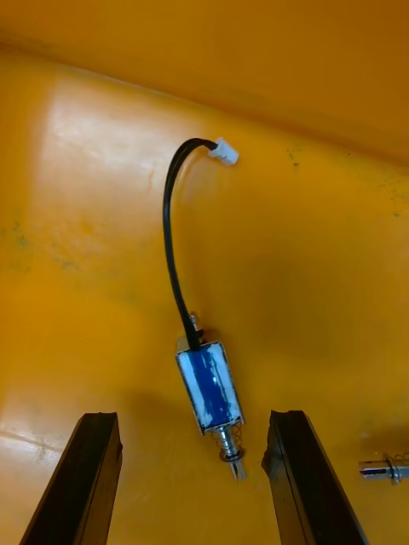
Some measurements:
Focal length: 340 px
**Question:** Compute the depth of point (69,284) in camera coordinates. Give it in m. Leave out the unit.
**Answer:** 0.118

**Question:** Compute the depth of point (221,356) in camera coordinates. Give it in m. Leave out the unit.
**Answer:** 0.107

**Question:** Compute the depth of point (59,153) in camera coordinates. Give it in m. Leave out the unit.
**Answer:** 0.112

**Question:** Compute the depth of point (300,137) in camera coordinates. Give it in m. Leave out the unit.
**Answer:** 0.110

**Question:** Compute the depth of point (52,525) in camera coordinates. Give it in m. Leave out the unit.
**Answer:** 0.066

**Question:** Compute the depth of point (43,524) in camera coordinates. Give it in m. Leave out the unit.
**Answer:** 0.067

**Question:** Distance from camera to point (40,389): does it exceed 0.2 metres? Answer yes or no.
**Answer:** No

